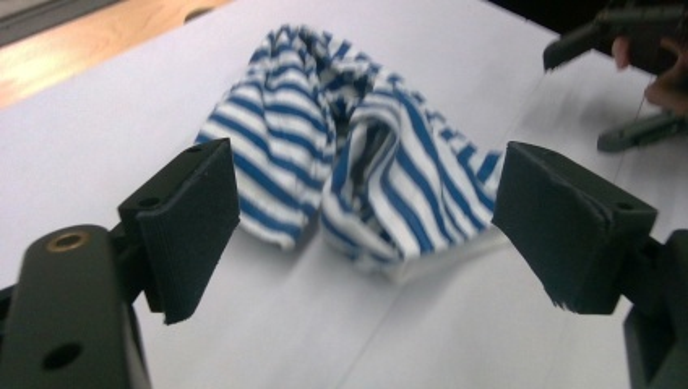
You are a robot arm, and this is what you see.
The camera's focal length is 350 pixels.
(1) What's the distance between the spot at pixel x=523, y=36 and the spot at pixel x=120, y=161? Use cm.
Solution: The distance separating the spot at pixel x=523, y=36 and the spot at pixel x=120, y=161 is roughly 42.2 centimeters.
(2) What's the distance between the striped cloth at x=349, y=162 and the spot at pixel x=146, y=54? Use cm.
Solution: The distance separating the striped cloth at x=349, y=162 and the spot at pixel x=146, y=54 is roughly 22.5 centimeters.
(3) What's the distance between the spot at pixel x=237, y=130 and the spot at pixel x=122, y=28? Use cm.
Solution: The distance separating the spot at pixel x=237, y=130 and the spot at pixel x=122, y=28 is roughly 21.6 centimeters.
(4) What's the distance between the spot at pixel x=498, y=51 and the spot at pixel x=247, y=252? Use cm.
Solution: The distance separating the spot at pixel x=498, y=51 and the spot at pixel x=247, y=252 is roughly 33.7 centimeters.
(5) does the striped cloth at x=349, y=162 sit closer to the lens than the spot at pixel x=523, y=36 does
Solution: Yes
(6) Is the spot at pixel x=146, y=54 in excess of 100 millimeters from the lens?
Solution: Yes
